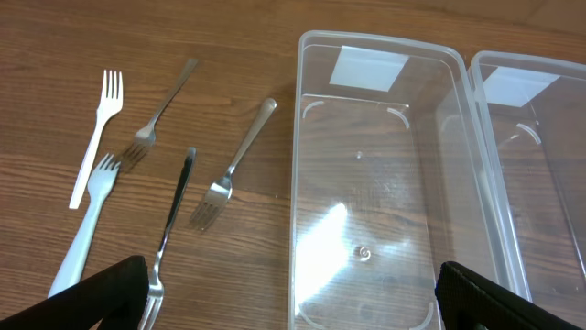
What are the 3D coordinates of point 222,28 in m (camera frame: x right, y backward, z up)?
(-0.107, -0.439, 0.202)

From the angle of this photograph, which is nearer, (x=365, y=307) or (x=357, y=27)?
(x=365, y=307)

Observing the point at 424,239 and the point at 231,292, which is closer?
the point at 231,292

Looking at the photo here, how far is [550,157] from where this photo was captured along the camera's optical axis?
0.415 meters

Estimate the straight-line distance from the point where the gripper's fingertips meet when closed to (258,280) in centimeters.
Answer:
23.0

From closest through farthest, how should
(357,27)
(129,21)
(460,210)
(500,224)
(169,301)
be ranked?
1. (500,224)
2. (169,301)
3. (460,210)
4. (129,21)
5. (357,27)

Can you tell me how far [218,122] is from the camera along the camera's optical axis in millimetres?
374

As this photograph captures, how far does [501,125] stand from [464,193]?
13.8 cm

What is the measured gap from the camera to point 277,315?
0.966 feet

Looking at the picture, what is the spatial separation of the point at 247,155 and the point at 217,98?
0.091 metres

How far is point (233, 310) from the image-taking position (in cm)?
29.2

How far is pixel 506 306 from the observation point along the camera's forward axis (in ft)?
0.215

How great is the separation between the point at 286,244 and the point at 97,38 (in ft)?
1.243

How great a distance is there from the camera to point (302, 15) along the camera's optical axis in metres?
0.470

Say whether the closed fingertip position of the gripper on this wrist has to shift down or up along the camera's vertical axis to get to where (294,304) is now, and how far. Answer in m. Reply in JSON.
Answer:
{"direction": "down", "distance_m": 0.105}

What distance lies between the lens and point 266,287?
30.4cm

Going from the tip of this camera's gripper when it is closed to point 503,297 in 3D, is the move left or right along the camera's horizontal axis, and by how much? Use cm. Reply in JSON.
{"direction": "right", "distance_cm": 5.0}

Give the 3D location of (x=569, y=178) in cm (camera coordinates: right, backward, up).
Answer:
(37.6, -40.3, -1.7)

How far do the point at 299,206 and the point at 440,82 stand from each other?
0.228 meters

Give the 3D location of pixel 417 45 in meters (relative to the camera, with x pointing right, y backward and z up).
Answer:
(0.138, -0.332, 0.135)

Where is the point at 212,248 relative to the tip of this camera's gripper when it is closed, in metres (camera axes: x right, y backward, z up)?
(-0.085, -0.217, -0.054)

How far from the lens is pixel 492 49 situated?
489 millimetres

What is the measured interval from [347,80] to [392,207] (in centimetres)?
16.9

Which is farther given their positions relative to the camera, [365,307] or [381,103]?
[381,103]

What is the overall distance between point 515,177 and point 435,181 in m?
0.119

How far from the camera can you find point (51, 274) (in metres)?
0.285

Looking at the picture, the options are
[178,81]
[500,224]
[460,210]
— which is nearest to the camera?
[500,224]
